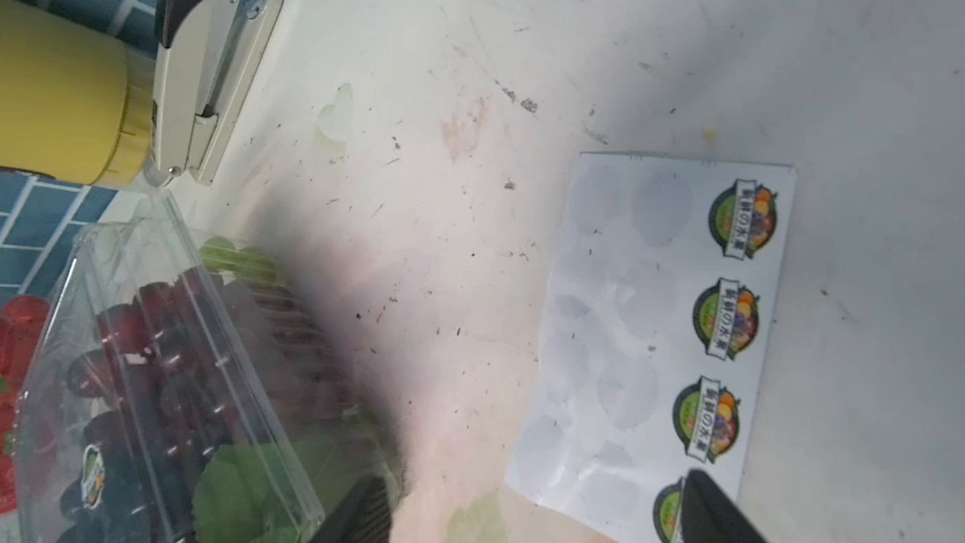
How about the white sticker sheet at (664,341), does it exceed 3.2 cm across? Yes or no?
Yes.

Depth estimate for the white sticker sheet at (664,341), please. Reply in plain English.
Seen from the camera, the white sticker sheet at (664,341) lies at a depth of 6.2 in.

